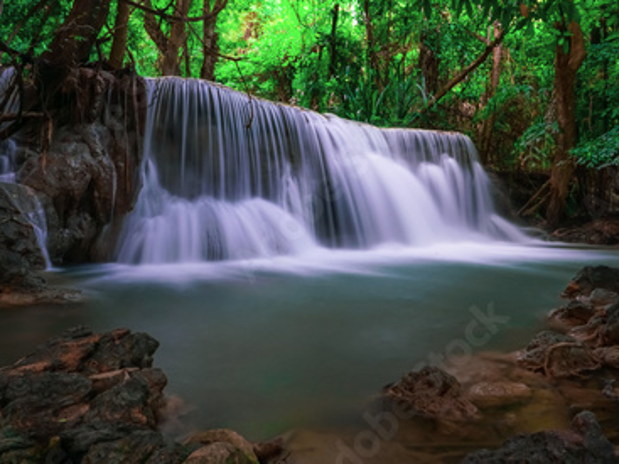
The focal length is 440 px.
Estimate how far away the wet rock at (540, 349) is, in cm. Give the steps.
Edges: (521, 366), (561, 332)
Real span ≈ 27.8 cm
Span in pixels = √((561 − 521)² + (366 − 332)²) = 52 px
Distance = focal length × real span ÷ span in pixels = 440 × 27.8 ÷ 52 = 235.2 cm
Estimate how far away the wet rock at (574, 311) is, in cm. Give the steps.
Edges: (552, 310), (589, 320)
Real span ≈ 26.8 cm
Span in pixels = √((589 − 552)² + (320 − 310)²) = 38 px
Distance = focal length × real span ÷ span in pixels = 440 × 26.8 ÷ 38 = 310.3 cm
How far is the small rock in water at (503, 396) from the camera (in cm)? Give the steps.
Edges: (466, 396), (531, 390)
Real span ≈ 29.1 cm
Span in pixels = √((531 − 466)² + (396 − 390)²) = 65 px
Distance = focal length × real span ÷ span in pixels = 440 × 29.1 ÷ 65 = 197.0 cm
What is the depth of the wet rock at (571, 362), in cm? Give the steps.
Edges: (542, 366), (600, 364)
Real span ≈ 29.1 cm
Span in pixels = √((600 − 542)² + (366 − 364)²) = 58 px
Distance = focal length × real span ÷ span in pixels = 440 × 29.1 ÷ 58 = 220.8 cm
